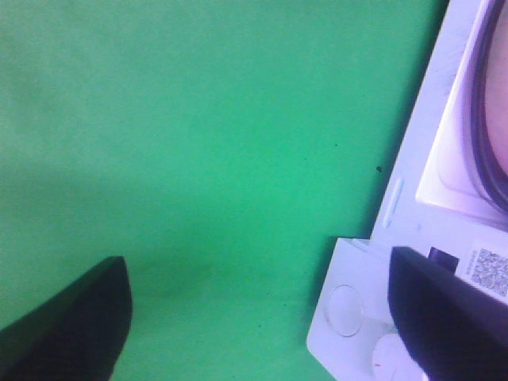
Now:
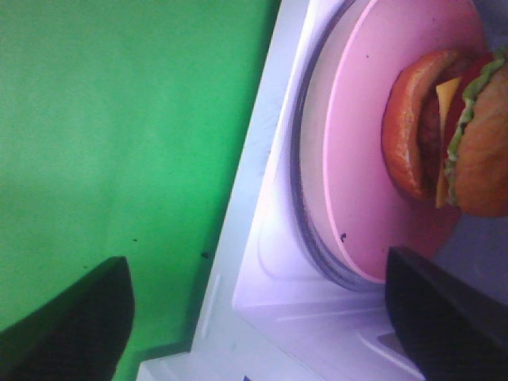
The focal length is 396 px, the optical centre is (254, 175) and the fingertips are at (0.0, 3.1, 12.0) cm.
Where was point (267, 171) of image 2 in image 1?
[453, 91]
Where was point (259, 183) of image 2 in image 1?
[445, 101]
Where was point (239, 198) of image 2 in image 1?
[421, 116]
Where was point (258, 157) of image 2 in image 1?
[443, 81]
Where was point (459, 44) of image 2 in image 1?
out of view
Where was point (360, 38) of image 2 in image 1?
out of view
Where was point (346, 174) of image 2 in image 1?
out of view
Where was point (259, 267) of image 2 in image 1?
[437, 175]
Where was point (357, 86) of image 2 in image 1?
out of view
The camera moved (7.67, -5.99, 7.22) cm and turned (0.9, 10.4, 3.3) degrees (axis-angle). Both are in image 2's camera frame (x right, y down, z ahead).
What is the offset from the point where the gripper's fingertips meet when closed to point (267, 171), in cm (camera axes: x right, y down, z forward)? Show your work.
In image 1: (453, 91)
Lens distortion: small
Without the rotation = (453, 91) rotated by (-0.9, -10.4, -3.3) degrees = (365, 94)
Shift in x = 365 - 267 = 98 px
Pixels from centre = 365 - 254 = 111 px
Depth = (focal length × move right - pixels from centre × move ahead) / shift = (396 × 7.67 - 111 × 7.22) / 98 = (3037.32 - 801.42) / 98 = 2235.9 / 98 = 22.8 cm
Right of the camera = (x - centre x) × depth / focal length = (267 - 254) × 22.8 / 396 = 0.7 cm
Down from the camera = (y - centre y) × depth / focal length = (171 - 175) × 22.8 / 396 = -0.2 cm
From the fingertips = (right, down, depth) - fingertips = (0.7, -0.2, 22.8) - (0.0, 3.1, 12.0) = (0.7, -3.3, 10.8) cm
Between the fingers? no
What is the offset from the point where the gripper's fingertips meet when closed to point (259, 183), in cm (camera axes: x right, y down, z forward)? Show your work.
In image 1: (445, 101)
Lens distortion: small
Without the rotation = (445, 101) rotated by (-0.9, -10.4, -3.3) degrees = (358, 104)
Shift in x = 358 - 259 = 99 px
Pixels from centre = 358 - 254 = 104 px
Depth = (focal length × move right - pixels from centre × move ahead) / shift = (396 × 7.67 - 104 × 7.22) / 99 = (3037.32 - 750.88) / 99 = 2286.44 / 99 = 23.1 cm
Right of the camera = (x - centre x) × depth / focal length = (259 - 254) × 23.1 / 396 = 0.3 cm
Down from the camera = (y - centre y) × depth / focal length = (183 - 175) × 23.1 / 396 = 0.5 cm
From the fingertips = (right, down, depth) - fingertips = (0.3, 0.5, 23.1) - (0.0, 3.1, 12.0) = (0.3, -2.6, 11.1) cm
Between the fingers? no
